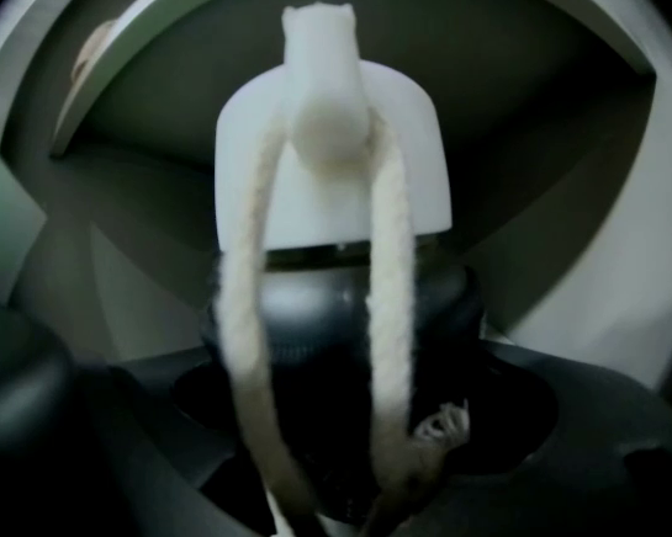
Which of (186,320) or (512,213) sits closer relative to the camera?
(512,213)

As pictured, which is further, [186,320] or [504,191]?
[186,320]

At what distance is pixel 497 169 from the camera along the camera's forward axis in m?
0.127

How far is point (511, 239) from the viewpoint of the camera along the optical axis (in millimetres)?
129

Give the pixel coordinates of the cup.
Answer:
(332, 147)

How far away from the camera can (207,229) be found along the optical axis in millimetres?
195

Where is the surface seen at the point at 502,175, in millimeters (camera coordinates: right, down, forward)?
(159, -86, 123)

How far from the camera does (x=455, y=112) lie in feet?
0.317

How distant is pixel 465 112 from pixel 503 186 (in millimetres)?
81

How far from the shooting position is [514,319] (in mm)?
129

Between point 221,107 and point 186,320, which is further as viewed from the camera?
point 186,320

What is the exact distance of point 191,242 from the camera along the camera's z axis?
0.172 meters

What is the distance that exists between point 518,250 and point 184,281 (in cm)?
31.8

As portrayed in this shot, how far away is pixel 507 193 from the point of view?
12.3 cm

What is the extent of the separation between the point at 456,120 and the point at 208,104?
0.185 meters

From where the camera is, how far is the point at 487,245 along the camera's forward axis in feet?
0.531

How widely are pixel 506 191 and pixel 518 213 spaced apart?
2.6 centimetres

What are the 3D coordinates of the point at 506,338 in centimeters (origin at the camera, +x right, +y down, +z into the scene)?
(16.2, 7.4, 13.6)
